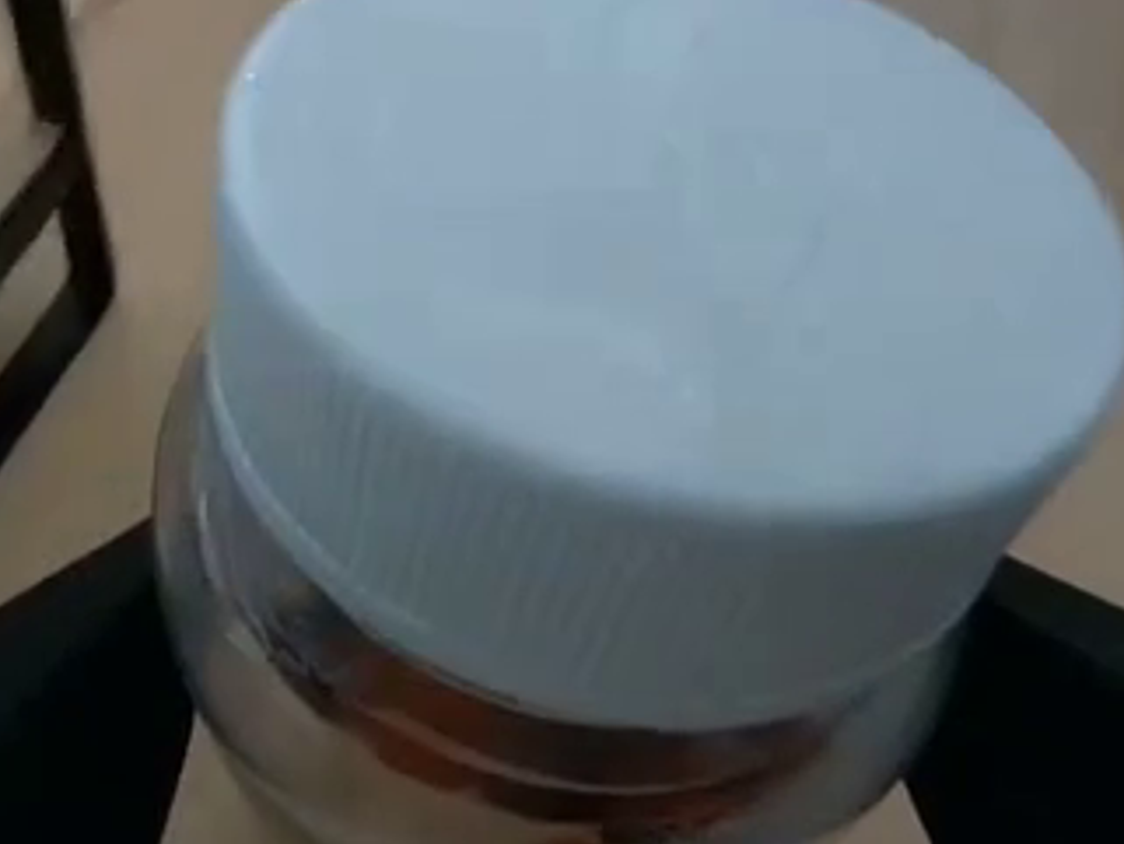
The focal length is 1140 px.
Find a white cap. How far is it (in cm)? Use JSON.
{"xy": [670, 330], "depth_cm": 5.7}
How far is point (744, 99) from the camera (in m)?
0.068
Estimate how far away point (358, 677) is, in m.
0.072
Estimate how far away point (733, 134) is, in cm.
6.6
